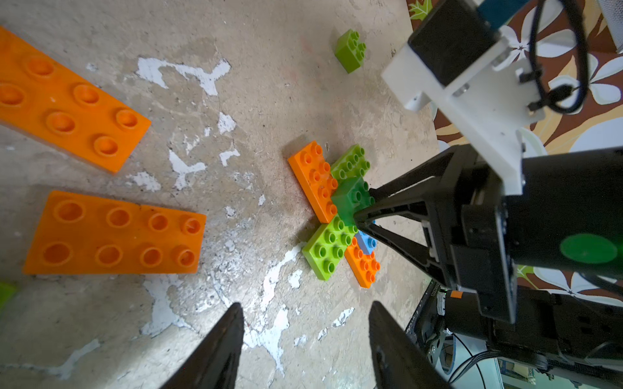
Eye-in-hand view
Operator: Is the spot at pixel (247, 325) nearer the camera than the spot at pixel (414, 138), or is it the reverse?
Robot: The spot at pixel (247, 325)
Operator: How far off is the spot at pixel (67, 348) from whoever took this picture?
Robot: 3.7 inches
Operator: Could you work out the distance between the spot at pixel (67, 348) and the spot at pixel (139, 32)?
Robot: 6.1 inches
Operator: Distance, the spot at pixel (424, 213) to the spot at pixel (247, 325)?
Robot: 5.3 inches
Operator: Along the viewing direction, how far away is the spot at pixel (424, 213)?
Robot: 5.0 inches
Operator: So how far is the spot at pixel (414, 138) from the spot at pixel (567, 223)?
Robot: 14.1 inches
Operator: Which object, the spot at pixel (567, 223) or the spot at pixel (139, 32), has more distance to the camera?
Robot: The spot at pixel (139, 32)
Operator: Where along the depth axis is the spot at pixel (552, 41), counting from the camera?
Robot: 16.7 inches
